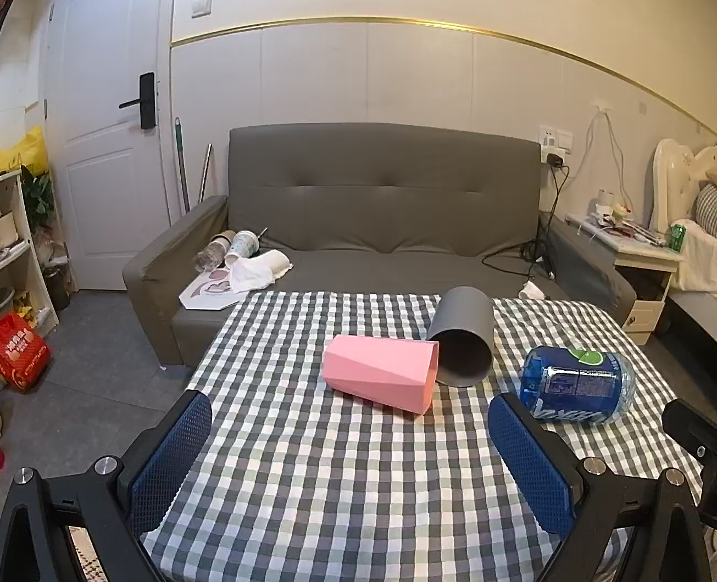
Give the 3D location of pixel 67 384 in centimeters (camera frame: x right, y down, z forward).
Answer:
(-109.6, 34.7, 89.0)

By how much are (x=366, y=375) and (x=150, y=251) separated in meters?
0.81

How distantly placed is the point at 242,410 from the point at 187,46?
1399 millimetres

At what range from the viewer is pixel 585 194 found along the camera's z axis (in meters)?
1.21

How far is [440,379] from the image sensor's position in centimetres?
32.8

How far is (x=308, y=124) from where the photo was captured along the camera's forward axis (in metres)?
1.08

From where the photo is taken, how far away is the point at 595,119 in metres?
1.04

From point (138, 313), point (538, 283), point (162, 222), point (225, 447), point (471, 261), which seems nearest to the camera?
point (225, 447)

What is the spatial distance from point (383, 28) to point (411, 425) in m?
1.26

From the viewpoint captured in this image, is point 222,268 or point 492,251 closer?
point 222,268

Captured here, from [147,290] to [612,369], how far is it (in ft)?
3.04

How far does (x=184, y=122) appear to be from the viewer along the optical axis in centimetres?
111.4

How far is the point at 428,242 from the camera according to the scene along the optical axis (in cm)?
117.4

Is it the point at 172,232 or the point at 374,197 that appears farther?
the point at 374,197

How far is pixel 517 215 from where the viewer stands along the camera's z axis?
113.2 centimetres

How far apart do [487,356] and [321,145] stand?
98.6cm

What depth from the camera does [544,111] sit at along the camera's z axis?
106.3 centimetres

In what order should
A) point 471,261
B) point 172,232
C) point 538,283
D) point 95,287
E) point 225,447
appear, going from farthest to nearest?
point 95,287, point 471,261, point 538,283, point 172,232, point 225,447

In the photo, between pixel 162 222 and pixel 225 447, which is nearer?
pixel 225 447

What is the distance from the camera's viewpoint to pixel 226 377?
32.3 centimetres

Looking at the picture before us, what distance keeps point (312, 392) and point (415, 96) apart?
1142 millimetres

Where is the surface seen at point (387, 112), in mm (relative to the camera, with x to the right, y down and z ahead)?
(110, -652, 1115)

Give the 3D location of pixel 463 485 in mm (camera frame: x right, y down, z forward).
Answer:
(82, 149, 222)
